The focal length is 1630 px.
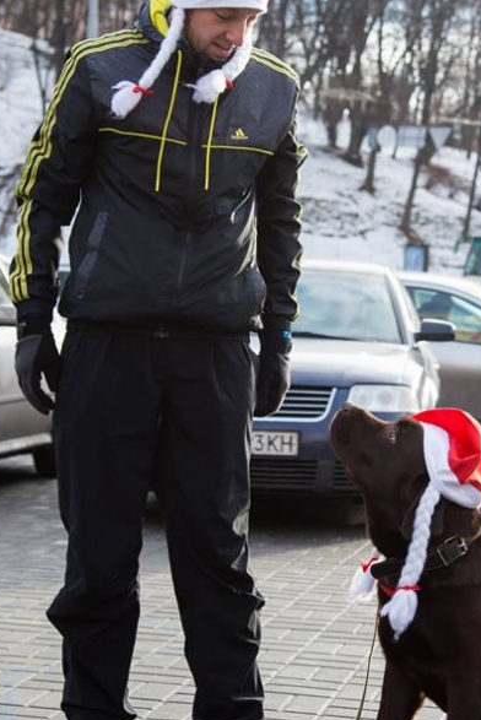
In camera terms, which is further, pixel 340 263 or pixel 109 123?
pixel 340 263

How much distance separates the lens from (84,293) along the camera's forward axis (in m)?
4.15

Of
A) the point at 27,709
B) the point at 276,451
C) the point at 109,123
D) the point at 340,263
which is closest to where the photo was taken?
the point at 109,123

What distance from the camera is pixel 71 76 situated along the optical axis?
4.19 meters

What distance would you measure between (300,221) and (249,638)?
3.86 ft

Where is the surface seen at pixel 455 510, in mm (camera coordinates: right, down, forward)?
(513, 359, 3874)

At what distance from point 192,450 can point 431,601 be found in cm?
79

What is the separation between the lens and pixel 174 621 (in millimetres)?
6861

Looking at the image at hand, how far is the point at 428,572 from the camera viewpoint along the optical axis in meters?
3.85

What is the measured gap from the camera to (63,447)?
4296 millimetres

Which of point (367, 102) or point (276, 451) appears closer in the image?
point (276, 451)

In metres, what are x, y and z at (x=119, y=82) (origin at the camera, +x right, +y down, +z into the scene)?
(-0.31, -0.70, 4.15)

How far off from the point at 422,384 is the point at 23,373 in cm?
631

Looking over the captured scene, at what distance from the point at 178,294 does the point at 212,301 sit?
9cm

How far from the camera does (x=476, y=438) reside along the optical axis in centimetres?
395

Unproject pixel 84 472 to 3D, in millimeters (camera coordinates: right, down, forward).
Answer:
(-409, 295, 4248)

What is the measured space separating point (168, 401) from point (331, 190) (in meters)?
55.7

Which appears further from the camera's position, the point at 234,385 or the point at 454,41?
the point at 454,41

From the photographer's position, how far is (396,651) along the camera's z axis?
12.9 ft

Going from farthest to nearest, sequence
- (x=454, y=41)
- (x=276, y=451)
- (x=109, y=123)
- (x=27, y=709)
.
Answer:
(x=454, y=41) > (x=276, y=451) > (x=27, y=709) > (x=109, y=123)

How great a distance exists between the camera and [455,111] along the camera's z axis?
65515 millimetres

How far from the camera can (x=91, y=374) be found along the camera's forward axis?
4.20 m

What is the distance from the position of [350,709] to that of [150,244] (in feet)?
6.25
